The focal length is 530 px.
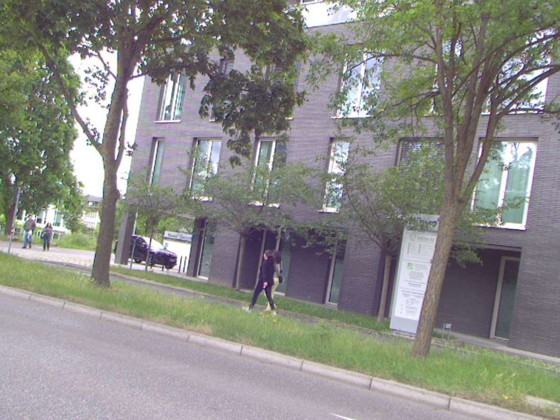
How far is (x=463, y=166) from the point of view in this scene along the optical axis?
28.8 ft

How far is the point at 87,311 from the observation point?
9.39 metres

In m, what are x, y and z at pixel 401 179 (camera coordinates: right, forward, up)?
(3.48, 15.69, 0.84)

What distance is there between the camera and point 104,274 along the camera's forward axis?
12.5 meters

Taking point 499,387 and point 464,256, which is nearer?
point 499,387

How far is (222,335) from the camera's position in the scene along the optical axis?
827 centimetres

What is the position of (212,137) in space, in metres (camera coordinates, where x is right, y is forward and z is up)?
(-2.99, 23.75, 3.07)

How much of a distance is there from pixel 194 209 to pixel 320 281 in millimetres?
6436

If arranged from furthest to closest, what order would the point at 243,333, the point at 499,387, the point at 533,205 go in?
the point at 533,205, the point at 243,333, the point at 499,387

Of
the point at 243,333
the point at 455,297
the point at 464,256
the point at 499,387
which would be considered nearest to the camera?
the point at 499,387

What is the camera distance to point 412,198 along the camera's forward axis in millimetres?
13900

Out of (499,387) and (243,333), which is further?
(243,333)

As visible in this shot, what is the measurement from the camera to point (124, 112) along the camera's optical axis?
528 inches

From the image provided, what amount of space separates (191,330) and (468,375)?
166 inches

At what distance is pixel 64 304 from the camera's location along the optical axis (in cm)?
972

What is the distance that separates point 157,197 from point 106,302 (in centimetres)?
1142

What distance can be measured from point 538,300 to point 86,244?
3251 centimetres

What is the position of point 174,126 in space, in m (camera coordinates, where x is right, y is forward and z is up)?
(-5.00, 25.21, 3.77)

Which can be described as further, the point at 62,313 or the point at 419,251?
the point at 419,251

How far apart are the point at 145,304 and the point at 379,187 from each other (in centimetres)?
808

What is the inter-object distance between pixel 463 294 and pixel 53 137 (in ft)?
88.2

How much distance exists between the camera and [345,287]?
19.1 meters

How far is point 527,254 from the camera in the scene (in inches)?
636
